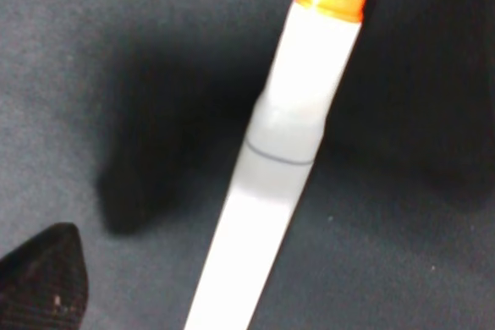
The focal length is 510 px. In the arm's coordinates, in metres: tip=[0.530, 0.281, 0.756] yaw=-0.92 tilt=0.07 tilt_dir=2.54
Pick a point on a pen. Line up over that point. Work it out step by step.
Pen: pixel (279, 162)
Going straight down, the gripper lands at: (290, 233)
Gap right in the image ≈ -0.002 m
Gap up in the image ≈ 0.030 m
Image right, in the arm's axes = (cos(yaw), sin(yaw)) = (cos(-0.92), sin(-0.92)) = (0.606, -0.796)
Image up, in the arm's axes = (-sin(yaw), cos(yaw)) = (0.796, 0.606)
Move = gap right × image right + gap up × image up = -0.002 × (0.606, -0.796) + 0.030 × (0.796, 0.606) = (0.023, 0.020) m
Goal = tip + move = (0.530, 0.281) + (0.023, 0.020) = (0.553, 0.301) m
Length of the move = √(0.023² + 0.020²) = 0.030 m
Lined up already (within 0.02 m)? 0.030 ≥ 0.02, so no
